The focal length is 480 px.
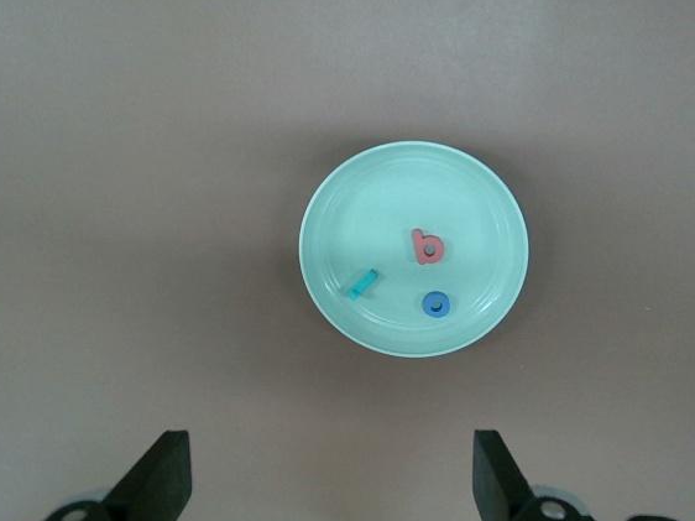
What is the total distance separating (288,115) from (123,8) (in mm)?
163

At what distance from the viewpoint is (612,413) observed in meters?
0.46

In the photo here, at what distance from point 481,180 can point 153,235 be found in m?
0.31

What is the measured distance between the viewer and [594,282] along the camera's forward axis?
422 millimetres

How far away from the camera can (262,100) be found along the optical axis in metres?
0.41

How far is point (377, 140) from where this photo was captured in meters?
0.41

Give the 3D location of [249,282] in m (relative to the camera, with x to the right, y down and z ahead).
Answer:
(-0.096, 0.022, 0.475)

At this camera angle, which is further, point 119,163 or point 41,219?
point 41,219

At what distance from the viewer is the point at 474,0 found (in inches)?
14.24

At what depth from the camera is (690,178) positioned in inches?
14.93

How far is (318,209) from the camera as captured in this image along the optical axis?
0.42 meters

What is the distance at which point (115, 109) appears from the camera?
435 mm

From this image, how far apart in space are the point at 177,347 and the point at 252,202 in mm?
187

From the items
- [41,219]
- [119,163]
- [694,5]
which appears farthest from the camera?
[41,219]

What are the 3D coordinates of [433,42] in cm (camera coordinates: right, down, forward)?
(6.8, -17.3, 37.6)

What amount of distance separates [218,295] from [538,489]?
0.40 meters

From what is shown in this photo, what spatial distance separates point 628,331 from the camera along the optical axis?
43.2 cm

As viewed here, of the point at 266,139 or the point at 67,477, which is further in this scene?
the point at 67,477

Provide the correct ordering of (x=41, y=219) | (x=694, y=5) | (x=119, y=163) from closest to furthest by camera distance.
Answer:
(x=694, y=5)
(x=119, y=163)
(x=41, y=219)

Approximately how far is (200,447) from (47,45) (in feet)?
1.43

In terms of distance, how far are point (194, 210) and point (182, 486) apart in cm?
34.6

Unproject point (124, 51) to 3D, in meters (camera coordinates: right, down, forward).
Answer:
(-0.192, -0.180, 0.416)

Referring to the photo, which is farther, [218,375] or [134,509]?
[218,375]
